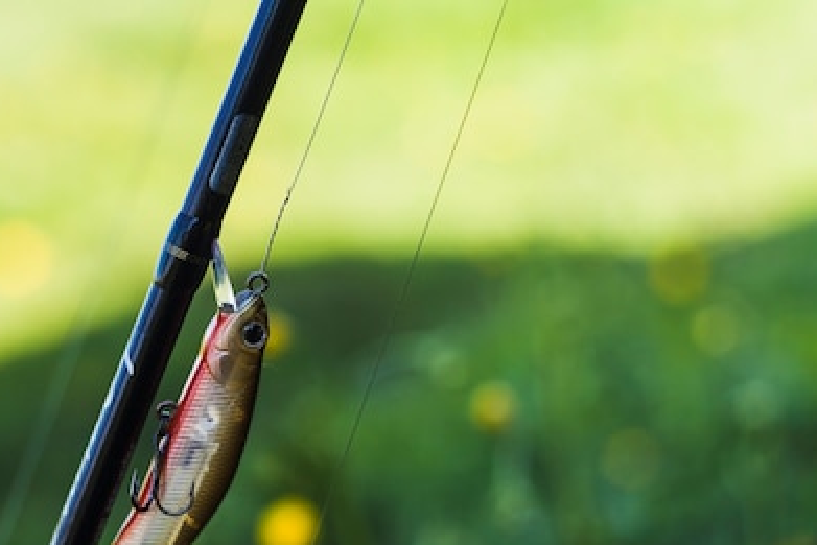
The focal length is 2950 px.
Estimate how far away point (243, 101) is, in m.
0.543
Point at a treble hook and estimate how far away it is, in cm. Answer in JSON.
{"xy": [159, 468], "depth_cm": 55.5}
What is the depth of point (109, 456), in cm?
55.5
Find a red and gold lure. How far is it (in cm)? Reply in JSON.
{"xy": [176, 475], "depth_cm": 55.3}
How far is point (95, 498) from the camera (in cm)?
55.7
